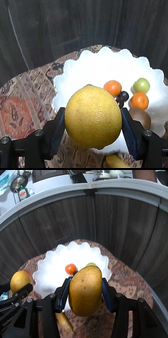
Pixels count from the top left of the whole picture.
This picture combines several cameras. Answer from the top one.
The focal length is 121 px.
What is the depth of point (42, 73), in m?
0.361
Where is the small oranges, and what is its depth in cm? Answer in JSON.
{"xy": [112, 87], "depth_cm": 28.7}
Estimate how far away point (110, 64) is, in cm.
35.1
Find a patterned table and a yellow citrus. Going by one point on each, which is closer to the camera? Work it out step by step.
Patterned table: pixel (20, 114), depth: about 26.4 cm
Yellow citrus: pixel (92, 116), depth: about 8.7 cm
Compare the depths: 8.7 < 26.4
Closer to the camera: yellow citrus
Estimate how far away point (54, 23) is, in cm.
36.2
